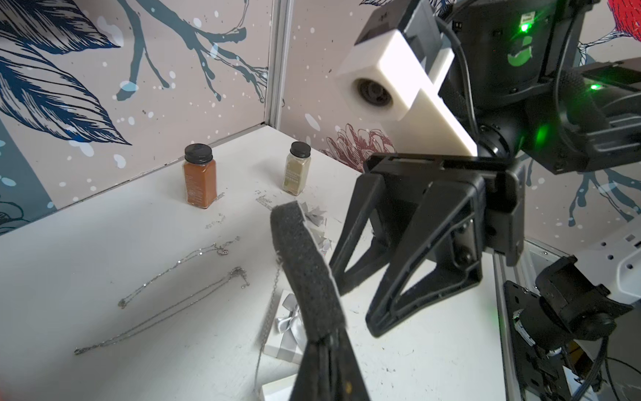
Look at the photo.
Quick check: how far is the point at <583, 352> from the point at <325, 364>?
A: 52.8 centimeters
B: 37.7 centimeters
A: 52.8 centimeters
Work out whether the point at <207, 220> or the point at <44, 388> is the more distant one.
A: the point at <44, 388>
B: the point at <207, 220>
B: the point at <207, 220>
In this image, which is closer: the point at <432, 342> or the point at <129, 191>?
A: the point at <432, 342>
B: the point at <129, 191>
A: the point at <432, 342>
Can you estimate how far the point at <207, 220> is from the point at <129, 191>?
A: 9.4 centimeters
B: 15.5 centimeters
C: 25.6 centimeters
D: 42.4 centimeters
B: 15.5 centimeters
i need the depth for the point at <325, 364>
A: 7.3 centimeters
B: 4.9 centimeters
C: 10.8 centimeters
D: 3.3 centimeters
A: 7.3 centimeters
